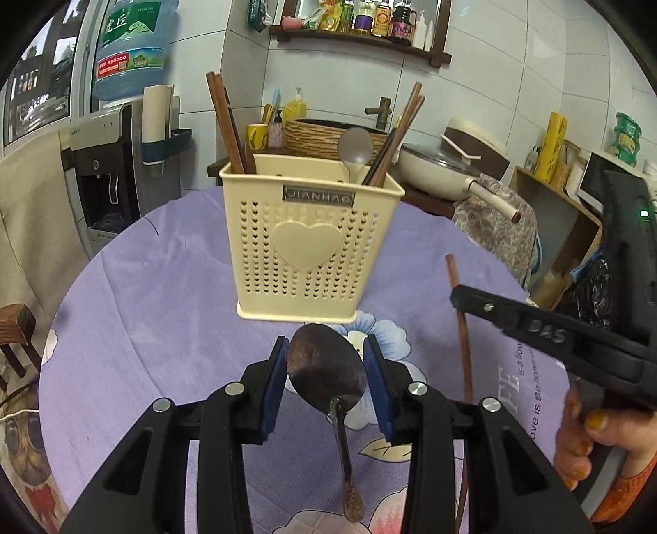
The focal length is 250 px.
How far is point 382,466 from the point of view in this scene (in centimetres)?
15.6

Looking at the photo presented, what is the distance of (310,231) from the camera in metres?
0.195

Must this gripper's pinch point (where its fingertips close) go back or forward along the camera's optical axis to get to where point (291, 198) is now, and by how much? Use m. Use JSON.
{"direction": "forward", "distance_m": 0.045}

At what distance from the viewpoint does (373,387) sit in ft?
0.310

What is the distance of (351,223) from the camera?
194 mm

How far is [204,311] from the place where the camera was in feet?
0.824

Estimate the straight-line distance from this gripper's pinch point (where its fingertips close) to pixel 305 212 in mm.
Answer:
100

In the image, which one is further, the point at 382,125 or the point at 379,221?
the point at 382,125

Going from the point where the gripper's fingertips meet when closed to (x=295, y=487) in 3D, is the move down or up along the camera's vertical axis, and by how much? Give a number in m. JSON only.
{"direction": "down", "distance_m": 0.120}

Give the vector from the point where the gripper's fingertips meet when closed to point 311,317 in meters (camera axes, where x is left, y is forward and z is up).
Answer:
(0.017, 0.136, -0.008)

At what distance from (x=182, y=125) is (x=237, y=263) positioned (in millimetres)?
798

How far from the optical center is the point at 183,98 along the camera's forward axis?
587mm

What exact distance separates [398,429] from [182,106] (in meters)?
0.980

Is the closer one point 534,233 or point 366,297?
point 366,297

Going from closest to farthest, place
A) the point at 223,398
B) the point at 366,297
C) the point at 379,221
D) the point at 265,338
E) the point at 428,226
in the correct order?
the point at 223,398 → the point at 379,221 → the point at 265,338 → the point at 366,297 → the point at 428,226

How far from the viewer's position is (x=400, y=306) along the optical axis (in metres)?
0.304

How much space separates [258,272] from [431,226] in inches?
15.63

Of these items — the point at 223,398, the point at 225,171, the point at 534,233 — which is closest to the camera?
the point at 223,398

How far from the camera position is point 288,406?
0.191 metres

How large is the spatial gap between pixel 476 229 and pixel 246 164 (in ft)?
2.425

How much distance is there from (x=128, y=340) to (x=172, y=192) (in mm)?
757

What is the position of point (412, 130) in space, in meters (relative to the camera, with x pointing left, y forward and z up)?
(-0.377, 0.942, 0.654)

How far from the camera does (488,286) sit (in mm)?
358

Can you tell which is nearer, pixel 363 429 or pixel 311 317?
pixel 363 429

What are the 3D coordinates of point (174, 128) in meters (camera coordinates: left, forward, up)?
(0.526, 0.634, 0.508)

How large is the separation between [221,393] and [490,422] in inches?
3.40

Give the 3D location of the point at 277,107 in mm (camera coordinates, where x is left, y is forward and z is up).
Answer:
(220, 915, 746)
